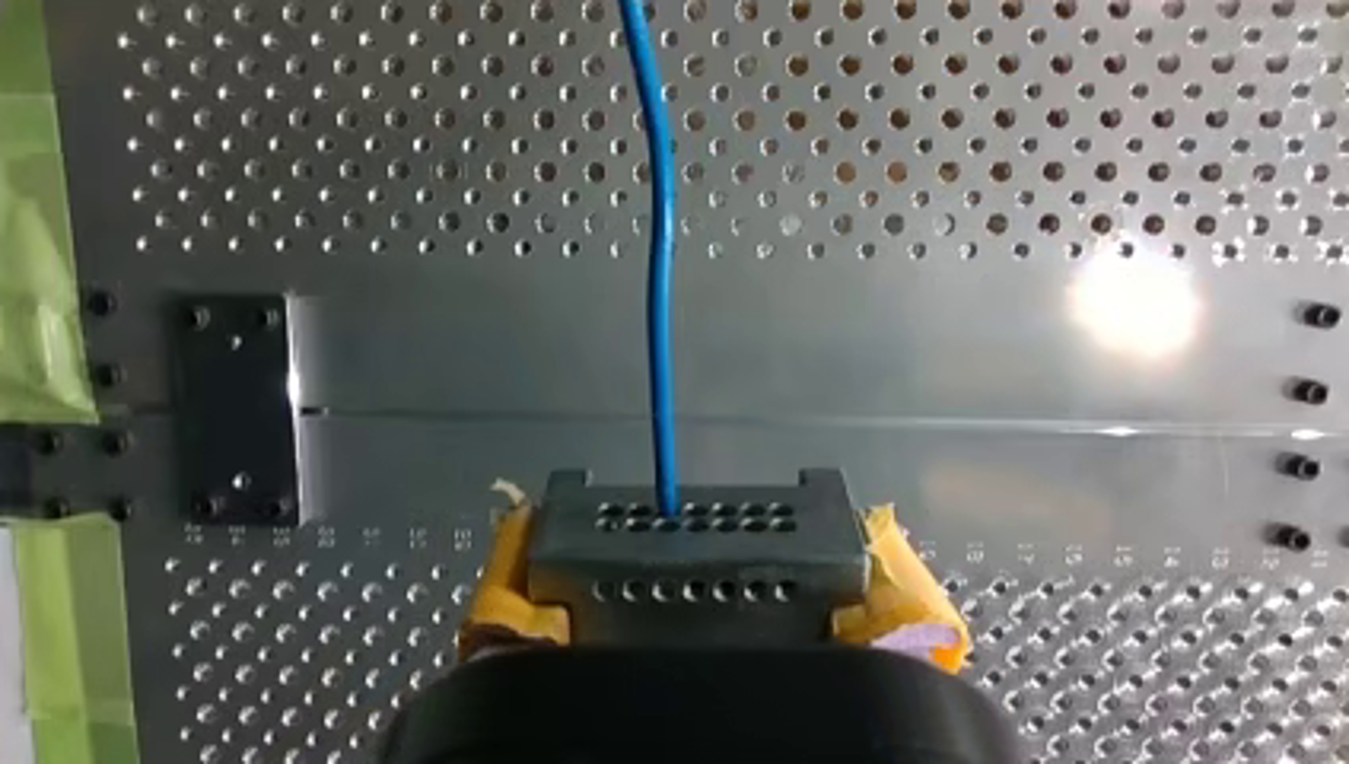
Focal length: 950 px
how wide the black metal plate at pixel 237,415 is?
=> 5.0 cm
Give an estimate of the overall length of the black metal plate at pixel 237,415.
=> 9.7 cm
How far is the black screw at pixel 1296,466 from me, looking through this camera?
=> 38.8 cm
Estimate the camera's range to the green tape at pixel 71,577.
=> 43.1 cm
